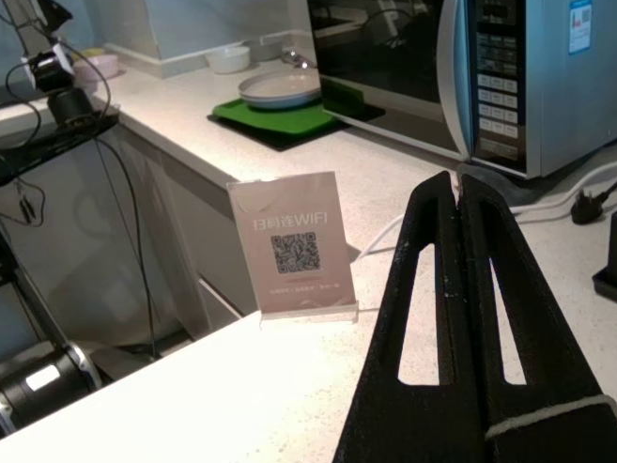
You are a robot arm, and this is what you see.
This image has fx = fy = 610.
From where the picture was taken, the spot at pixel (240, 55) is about 1.62 metres away.
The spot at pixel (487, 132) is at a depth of 0.78 metres.
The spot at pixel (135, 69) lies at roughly 1.78 metres from the camera.
